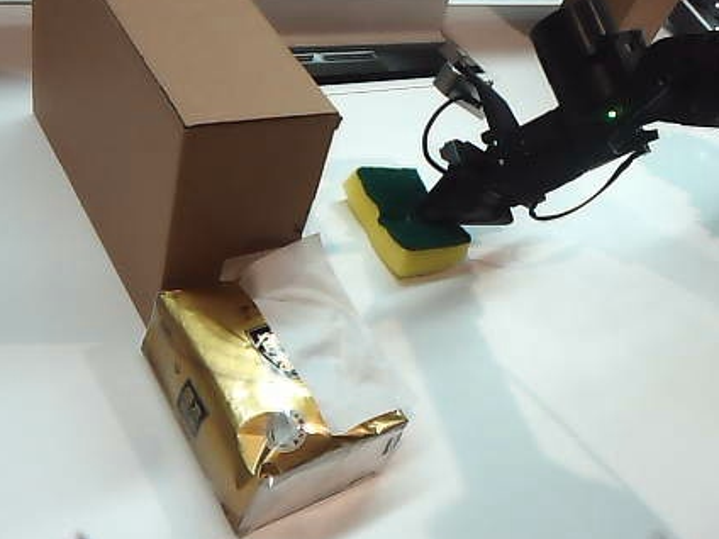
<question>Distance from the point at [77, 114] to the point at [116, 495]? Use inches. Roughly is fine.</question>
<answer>approximately 10 inches</answer>
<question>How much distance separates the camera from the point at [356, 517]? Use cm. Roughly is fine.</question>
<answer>approximately 46 centimeters</answer>
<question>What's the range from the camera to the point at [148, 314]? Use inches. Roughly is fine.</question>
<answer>approximately 20 inches</answer>
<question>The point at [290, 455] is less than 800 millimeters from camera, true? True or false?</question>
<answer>true</answer>
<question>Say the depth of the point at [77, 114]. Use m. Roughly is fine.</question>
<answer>approximately 0.53 meters</answer>
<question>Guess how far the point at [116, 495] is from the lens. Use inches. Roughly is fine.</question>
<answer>approximately 17 inches</answer>
